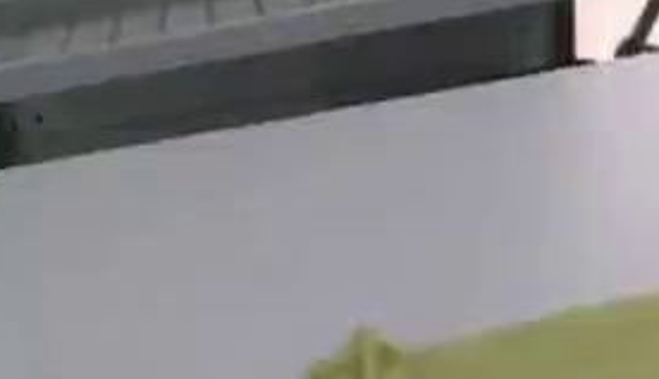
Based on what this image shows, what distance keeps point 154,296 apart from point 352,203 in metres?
0.097

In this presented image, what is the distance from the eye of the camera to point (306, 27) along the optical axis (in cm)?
89.4

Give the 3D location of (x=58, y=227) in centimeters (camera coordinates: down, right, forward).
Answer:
(1.8, -12.7, 36.4)

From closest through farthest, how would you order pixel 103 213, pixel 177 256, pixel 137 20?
pixel 177 256
pixel 103 213
pixel 137 20

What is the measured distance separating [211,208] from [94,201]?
0.210 feet

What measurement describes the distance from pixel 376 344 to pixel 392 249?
0.240ft

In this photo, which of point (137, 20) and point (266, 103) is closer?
point (137, 20)

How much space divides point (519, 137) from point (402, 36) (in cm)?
89.4

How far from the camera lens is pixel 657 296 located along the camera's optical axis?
26.2cm

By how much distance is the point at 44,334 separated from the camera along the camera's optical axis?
0.287 metres

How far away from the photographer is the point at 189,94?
1239 millimetres

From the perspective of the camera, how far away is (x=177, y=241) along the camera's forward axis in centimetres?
33.7

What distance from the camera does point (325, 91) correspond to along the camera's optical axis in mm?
1273

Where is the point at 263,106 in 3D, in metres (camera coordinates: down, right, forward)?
(-0.131, -0.105, 1.264)

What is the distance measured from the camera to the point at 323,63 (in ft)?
4.108

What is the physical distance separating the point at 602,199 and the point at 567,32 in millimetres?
1042

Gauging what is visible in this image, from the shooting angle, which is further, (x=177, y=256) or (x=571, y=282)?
(x=177, y=256)

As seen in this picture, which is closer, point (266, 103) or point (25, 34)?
point (25, 34)

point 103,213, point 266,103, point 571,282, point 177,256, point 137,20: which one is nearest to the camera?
point 571,282

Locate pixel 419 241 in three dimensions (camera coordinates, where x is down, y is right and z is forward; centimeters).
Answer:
(2.1, 3.5, 31.3)

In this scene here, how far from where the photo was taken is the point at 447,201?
34.0 centimetres

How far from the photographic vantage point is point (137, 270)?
0.320m
